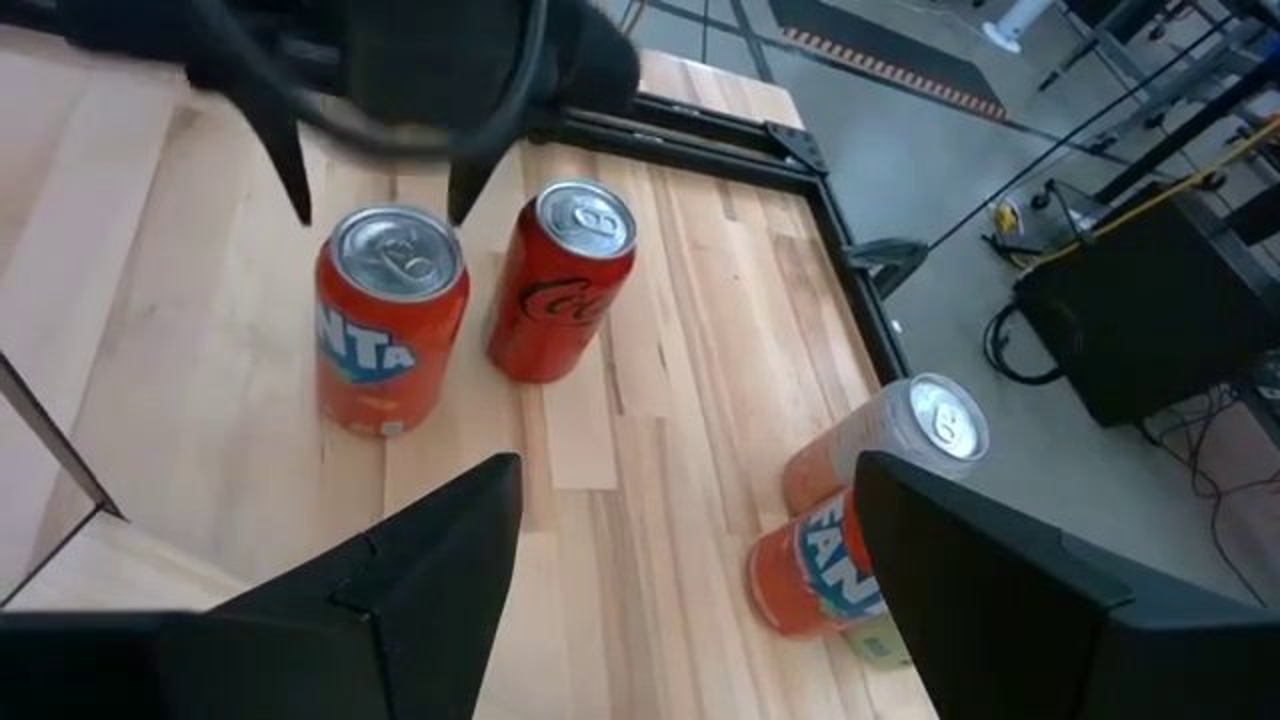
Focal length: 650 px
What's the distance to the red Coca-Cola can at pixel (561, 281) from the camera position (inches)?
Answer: It's roughly 12.9 in from the lens.
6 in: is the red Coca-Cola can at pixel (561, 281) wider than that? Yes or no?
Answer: No
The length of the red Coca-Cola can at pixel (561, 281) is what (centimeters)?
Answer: Best guess, 12.7 cm.
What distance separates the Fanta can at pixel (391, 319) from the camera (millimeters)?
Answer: That's 276 mm.
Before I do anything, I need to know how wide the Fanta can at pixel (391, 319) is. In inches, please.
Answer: About 2.4 in across.
